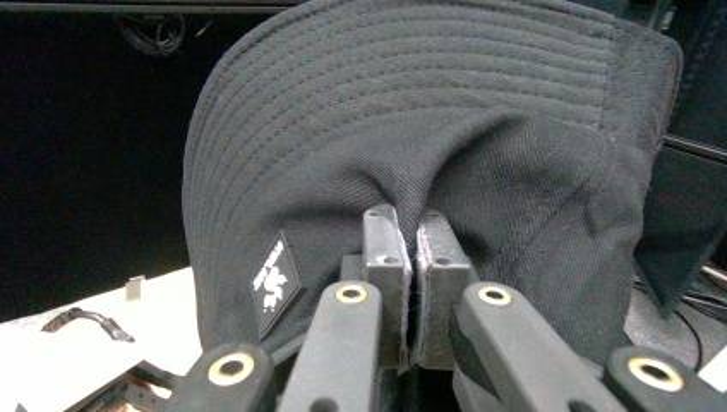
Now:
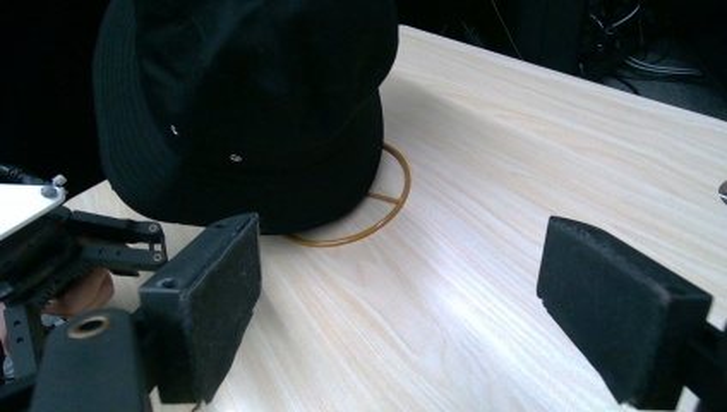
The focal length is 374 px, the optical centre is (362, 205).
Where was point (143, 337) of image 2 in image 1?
on the gripper
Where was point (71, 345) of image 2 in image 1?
on the gripper
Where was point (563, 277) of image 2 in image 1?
on the gripper
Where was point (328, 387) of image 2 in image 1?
out of view
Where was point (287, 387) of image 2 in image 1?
out of view
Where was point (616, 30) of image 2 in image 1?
hidden
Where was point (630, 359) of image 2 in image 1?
on the gripper
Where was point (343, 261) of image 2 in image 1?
out of view
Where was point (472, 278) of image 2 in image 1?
out of view
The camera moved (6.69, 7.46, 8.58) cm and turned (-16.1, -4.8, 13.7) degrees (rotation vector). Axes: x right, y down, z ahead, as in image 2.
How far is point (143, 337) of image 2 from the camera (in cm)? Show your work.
Match in image 1: it moves with the camera, so can't triangulate
Estimated depth ≈ 6.3 cm
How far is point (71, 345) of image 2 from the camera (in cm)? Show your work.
Match in image 1: it moves with the camera, so can't triangulate
Estimated depth ≈ 5.5 cm
